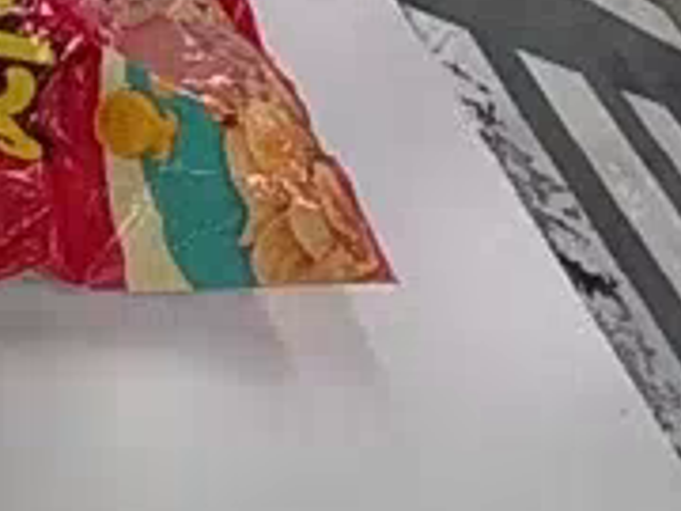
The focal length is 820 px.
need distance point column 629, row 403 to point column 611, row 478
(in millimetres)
71 mm

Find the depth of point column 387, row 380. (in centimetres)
35.5 cm

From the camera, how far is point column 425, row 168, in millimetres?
486 mm

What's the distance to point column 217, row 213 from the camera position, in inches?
10.3 in

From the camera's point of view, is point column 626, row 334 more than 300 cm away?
No

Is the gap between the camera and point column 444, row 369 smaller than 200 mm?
No

